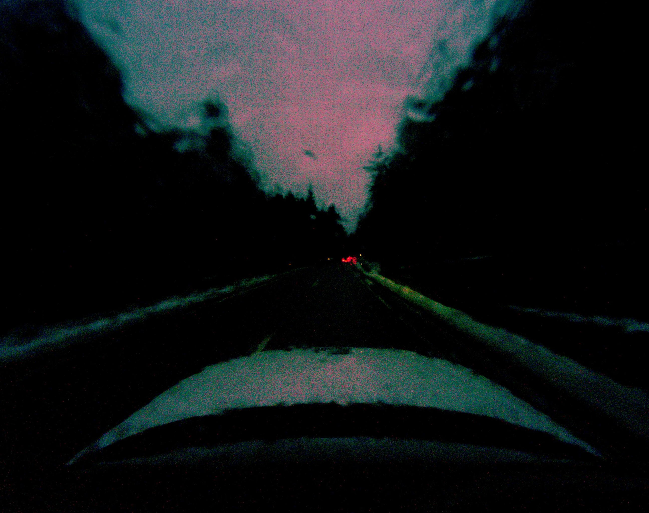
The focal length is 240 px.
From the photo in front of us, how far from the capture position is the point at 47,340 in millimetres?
5391

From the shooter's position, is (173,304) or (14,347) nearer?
(14,347)

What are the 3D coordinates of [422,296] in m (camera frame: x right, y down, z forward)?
(3.12, 1.37, 8.08)

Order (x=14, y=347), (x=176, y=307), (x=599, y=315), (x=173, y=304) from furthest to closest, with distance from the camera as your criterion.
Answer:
(x=173, y=304) → (x=176, y=307) → (x=14, y=347) → (x=599, y=315)

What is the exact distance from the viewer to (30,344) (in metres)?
5.19

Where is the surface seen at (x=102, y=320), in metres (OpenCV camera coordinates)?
(-6.63, 1.89, 7.11)

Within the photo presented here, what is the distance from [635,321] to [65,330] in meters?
10.7

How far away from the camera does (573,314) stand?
3.16 meters

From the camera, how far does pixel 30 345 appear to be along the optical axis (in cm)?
504

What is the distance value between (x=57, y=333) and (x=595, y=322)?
10.1 meters

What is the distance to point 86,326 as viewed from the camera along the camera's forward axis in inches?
262

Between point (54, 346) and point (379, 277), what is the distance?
1400 cm

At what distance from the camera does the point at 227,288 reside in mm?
14479

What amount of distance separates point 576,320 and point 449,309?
9.57 ft

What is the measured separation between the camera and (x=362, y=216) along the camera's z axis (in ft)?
214

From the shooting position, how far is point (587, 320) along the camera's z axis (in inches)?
116

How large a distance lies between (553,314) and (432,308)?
3.10m

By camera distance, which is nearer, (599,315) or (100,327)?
(599,315)

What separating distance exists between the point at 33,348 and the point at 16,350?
224mm

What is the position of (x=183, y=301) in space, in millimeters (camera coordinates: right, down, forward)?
(-6373, 2009, 10607)

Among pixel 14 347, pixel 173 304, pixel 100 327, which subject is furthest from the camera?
pixel 173 304

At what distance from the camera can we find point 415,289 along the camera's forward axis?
923 centimetres
